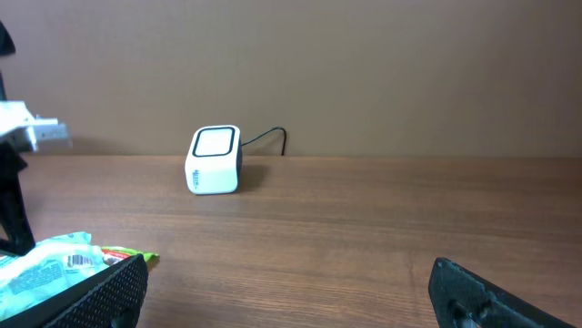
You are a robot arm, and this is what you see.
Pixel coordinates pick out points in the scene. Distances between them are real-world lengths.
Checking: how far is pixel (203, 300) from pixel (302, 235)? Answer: 148 mm
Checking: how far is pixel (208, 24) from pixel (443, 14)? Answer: 412 mm
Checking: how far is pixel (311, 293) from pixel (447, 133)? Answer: 431 mm
